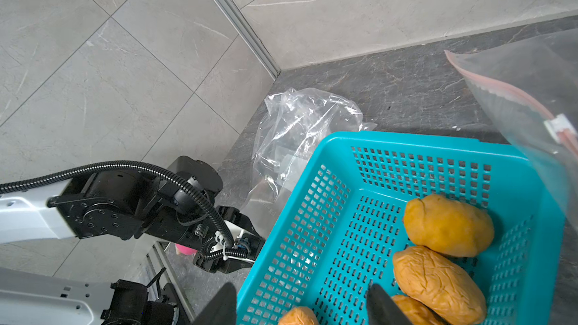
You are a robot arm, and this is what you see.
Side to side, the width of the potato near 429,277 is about 4.7cm.
